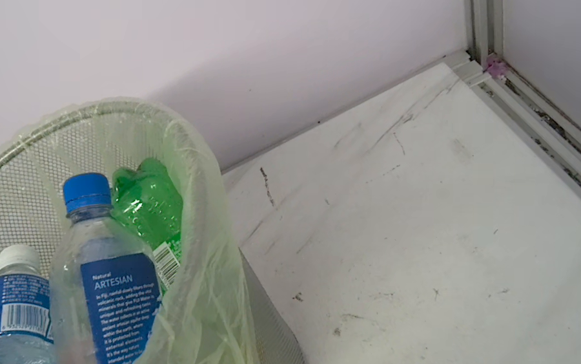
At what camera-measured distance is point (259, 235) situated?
559mm

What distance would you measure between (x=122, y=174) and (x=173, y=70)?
0.881 feet

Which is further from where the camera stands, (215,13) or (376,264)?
(215,13)

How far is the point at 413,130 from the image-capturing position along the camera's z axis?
1.897 feet

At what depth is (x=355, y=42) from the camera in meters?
0.609

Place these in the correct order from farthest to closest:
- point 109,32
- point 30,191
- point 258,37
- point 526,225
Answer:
point 258,37, point 109,32, point 526,225, point 30,191

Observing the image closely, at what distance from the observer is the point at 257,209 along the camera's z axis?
0.587 m

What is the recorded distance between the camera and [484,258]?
0.455 m

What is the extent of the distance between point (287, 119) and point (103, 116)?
36.9cm

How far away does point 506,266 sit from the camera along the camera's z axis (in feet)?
1.461

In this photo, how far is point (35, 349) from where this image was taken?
0.249 metres

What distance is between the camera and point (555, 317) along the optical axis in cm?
40.9

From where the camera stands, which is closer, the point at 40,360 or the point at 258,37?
the point at 40,360

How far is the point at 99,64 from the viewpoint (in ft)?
1.690

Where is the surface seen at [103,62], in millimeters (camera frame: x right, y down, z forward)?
(-236, -140, 515)

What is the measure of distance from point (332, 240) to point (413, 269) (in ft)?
0.304

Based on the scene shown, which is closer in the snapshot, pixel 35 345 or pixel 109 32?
pixel 35 345

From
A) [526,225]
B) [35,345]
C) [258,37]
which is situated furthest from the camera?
[258,37]

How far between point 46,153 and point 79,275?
5.96 inches

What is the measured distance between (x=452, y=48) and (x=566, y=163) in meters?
0.226

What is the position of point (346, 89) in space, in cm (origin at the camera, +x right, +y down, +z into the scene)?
(7.4, -12.4, 65.4)

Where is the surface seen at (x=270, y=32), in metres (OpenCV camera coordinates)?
(-0.030, -0.178, 0.561)

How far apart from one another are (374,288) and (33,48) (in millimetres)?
464
